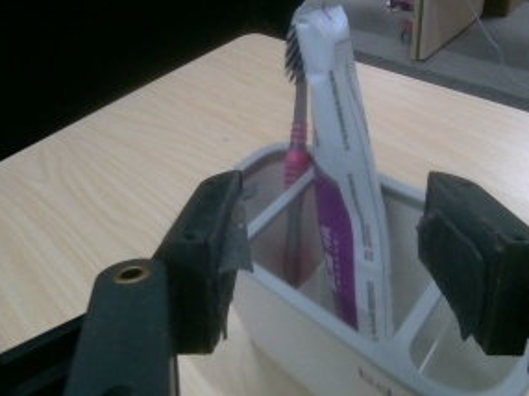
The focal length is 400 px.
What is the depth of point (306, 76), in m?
0.164
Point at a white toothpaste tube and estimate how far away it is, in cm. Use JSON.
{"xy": [350, 206], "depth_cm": 18.0}
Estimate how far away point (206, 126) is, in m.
0.445
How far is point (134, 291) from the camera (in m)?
0.062
